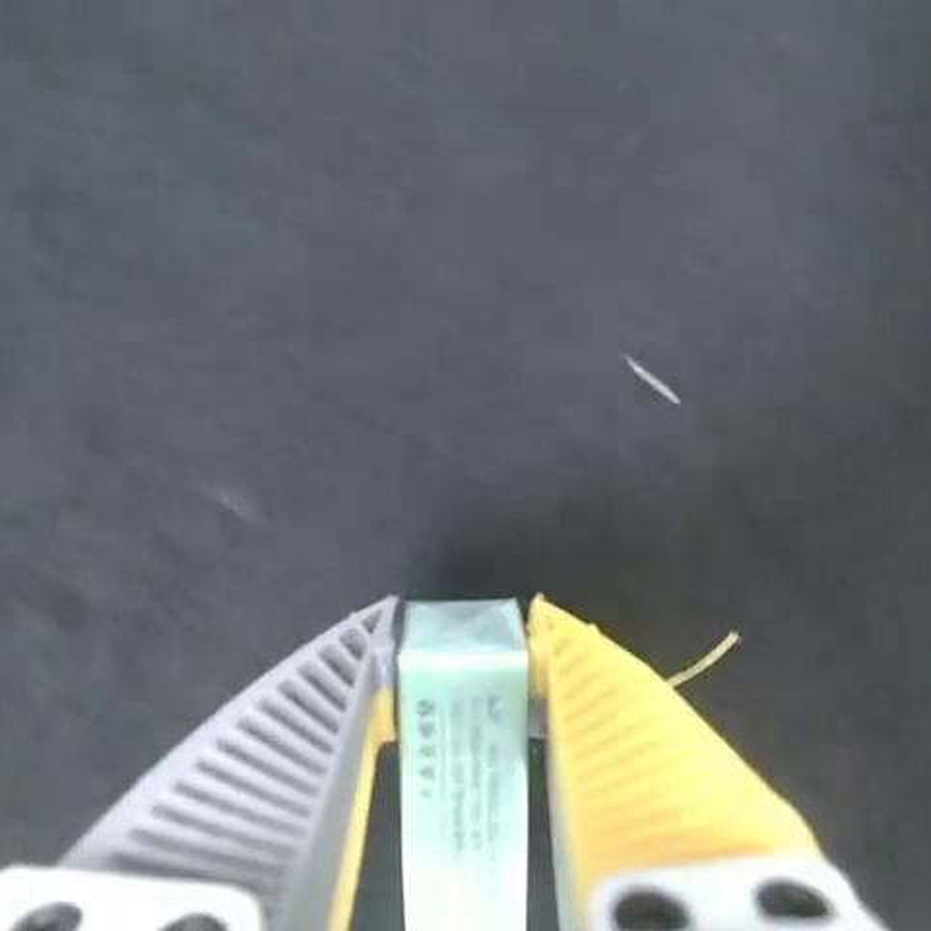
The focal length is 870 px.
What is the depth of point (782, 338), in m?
0.16
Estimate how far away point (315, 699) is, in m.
0.11
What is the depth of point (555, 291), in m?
0.15
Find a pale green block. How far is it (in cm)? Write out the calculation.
Location: (460, 776)
Endpoints: (400, 767), (528, 764)
Size in pixels = √((528 - 400)² + (767 - 764)²) = 128 px
Actual size ≈ 1.8 cm
Distance from the camera = focal length · actual size / size in pixels = 870 · 1.8 / 128 = 12.2 cm
